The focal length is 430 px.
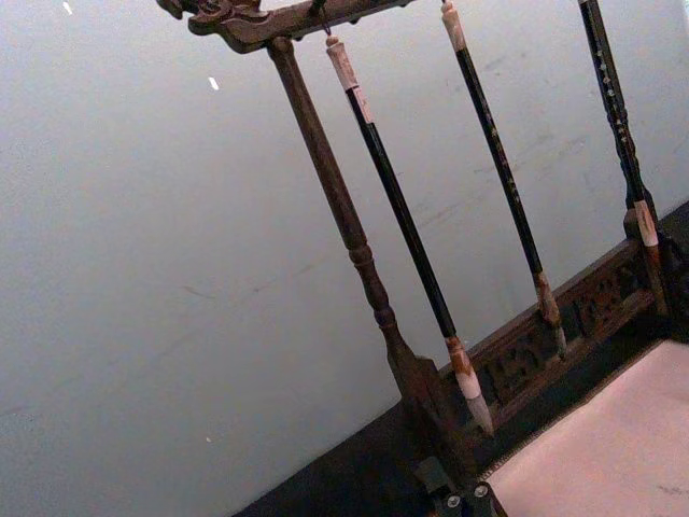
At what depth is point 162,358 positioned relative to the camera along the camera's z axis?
1.198ft

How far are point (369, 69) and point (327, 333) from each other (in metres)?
0.25

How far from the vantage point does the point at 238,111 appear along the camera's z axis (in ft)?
1.16

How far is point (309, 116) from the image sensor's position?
0.21 meters

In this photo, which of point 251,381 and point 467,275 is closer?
point 251,381

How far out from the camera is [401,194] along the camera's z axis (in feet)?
0.76

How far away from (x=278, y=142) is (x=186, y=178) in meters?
0.08

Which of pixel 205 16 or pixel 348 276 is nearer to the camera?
pixel 205 16

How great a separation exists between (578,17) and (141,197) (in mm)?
479

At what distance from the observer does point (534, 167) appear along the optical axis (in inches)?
18.43

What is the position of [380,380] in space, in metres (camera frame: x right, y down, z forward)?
(0.036, 0.135, 0.444)

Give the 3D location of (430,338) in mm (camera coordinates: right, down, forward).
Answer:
(90, 93, 458)

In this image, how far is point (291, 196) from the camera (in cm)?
38.0

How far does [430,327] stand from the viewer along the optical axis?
0.46m

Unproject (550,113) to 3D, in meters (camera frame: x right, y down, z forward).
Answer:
(0.225, -0.152, 0.464)

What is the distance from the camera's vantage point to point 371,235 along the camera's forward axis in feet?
1.36

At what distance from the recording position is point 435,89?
0.41 meters

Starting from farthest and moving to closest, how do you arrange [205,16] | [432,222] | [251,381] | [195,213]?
[432,222]
[251,381]
[195,213]
[205,16]

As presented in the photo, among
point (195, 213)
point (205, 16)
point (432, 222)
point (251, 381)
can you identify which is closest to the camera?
point (205, 16)

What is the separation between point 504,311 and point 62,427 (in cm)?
44.3

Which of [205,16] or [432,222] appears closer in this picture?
[205,16]

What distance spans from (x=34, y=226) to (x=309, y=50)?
0.850 feet

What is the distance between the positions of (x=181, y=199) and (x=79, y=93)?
104 millimetres
